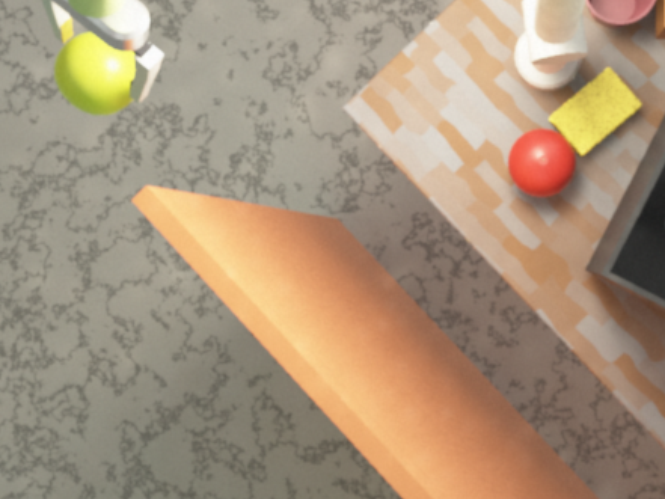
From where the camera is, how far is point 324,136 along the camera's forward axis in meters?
2.205

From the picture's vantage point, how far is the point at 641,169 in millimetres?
1210

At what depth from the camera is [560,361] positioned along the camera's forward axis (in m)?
2.130

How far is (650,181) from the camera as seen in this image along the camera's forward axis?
106.3cm

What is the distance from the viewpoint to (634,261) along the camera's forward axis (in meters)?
1.277

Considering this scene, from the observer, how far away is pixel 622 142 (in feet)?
4.203

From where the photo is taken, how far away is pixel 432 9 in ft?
7.116

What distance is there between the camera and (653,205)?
50.10 inches
